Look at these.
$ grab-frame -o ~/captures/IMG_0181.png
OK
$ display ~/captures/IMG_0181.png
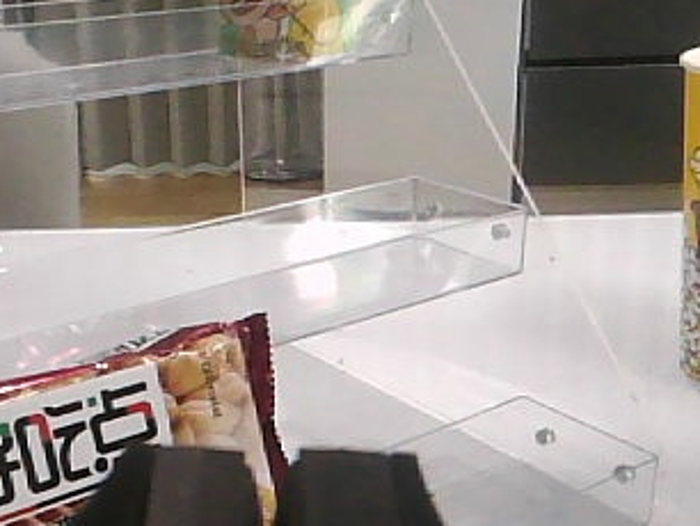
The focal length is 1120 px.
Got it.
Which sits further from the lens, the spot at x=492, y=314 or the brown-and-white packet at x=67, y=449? the spot at x=492, y=314
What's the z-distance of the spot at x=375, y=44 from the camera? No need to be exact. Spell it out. fifty-three centimetres
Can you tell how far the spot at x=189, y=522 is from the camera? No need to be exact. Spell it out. ten centimetres
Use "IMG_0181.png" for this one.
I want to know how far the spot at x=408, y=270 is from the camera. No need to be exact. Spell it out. forty-eight centimetres
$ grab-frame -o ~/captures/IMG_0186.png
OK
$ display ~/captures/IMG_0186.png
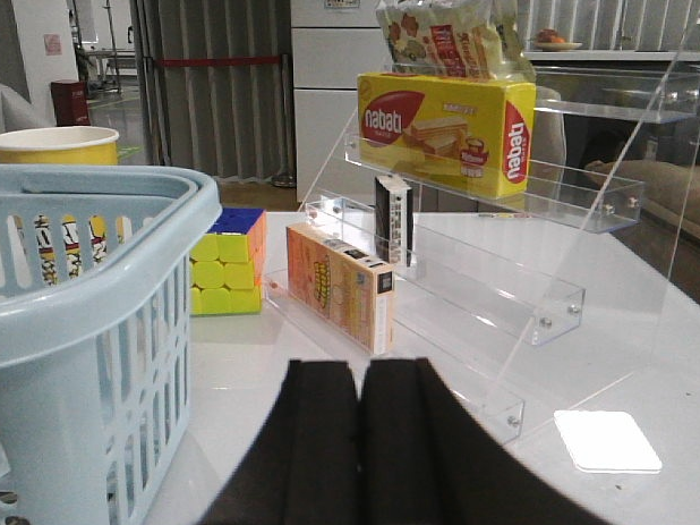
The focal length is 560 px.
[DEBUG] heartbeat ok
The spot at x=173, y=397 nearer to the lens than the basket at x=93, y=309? no
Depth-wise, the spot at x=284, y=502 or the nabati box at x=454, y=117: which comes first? the spot at x=284, y=502
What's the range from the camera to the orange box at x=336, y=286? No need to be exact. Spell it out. fifty-two centimetres
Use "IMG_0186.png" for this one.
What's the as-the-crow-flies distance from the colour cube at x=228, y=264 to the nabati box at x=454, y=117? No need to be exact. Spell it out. twenty-six centimetres
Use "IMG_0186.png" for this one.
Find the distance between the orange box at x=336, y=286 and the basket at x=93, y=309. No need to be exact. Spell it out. thirty-two centimetres
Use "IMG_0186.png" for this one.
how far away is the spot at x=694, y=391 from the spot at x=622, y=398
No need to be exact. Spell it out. six centimetres
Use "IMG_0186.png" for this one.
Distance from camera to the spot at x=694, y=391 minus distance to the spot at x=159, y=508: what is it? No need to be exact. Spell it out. twelve centimetres
